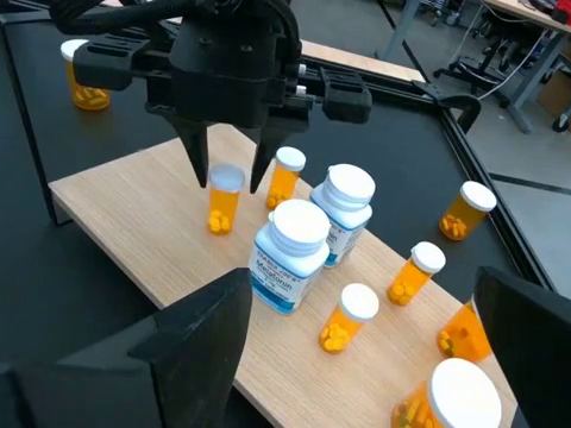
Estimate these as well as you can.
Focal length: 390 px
### Moving the white bottle at (290, 251) horizontally to reach the white cap at (464, 402): right or left?
right

### In this gripper-camera shot, is the small orange bottle at (475, 202) positioned within 29 centimetres of the fingertips, measured point to point? Return a boolean.
false

### To get the small orange bottle at (475, 202) to the white cap at (464, 402), which way does it have to go in the frame: down or up?
down

### If someone dragged the small orange bottle at (475, 202) to the white bottle at (290, 251), would that drag bring the object closer to the camera or farther from it?
closer

### With respect to the camera, is the white cap at (464, 402) moved farther or closer when it's brought to the small orange bottle at (475, 202)?
farther

### Should the white bottle at (290, 251) go down or up in the frame in order to reach the white cap at (464, 402)?
down

